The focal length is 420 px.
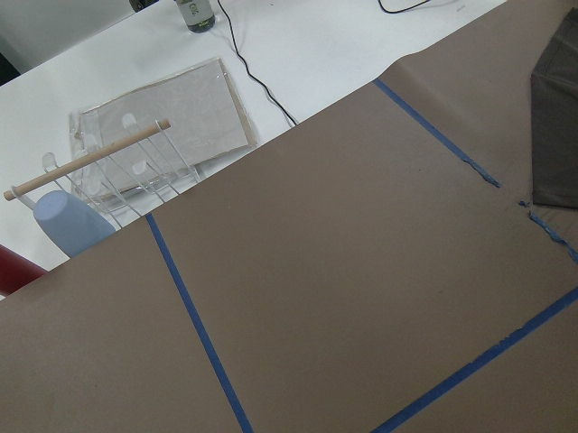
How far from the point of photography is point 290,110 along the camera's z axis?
2.627 ft

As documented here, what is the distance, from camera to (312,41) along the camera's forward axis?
35.03 inches

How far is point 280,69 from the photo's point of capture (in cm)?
86.4

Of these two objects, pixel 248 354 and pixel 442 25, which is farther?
pixel 442 25

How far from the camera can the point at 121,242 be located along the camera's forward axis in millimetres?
600

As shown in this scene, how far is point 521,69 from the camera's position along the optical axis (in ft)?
2.000

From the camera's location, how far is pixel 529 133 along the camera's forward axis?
1.819 ft

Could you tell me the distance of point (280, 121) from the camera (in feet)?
2.597

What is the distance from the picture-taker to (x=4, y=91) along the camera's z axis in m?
1.015

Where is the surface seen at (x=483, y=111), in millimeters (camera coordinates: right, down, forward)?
(271, -150, 586)

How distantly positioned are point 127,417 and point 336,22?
82.9cm

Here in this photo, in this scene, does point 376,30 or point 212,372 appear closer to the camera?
point 212,372

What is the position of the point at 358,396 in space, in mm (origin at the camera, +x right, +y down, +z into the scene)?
(73, 186, 440)

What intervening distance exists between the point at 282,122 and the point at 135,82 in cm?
37.9

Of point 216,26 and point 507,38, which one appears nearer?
point 507,38

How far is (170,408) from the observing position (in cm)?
47.3

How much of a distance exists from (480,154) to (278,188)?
272 millimetres

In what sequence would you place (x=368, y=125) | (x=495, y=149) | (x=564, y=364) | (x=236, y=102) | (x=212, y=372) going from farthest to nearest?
(x=236, y=102), (x=368, y=125), (x=495, y=149), (x=212, y=372), (x=564, y=364)

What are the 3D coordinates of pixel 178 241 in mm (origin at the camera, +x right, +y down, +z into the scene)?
(-154, 31, 581)

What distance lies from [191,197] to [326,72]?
40.3cm

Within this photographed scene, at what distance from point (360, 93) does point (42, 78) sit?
2.648ft

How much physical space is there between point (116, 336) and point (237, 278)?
0.168 m

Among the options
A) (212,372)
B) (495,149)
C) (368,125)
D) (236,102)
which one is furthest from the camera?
(236,102)
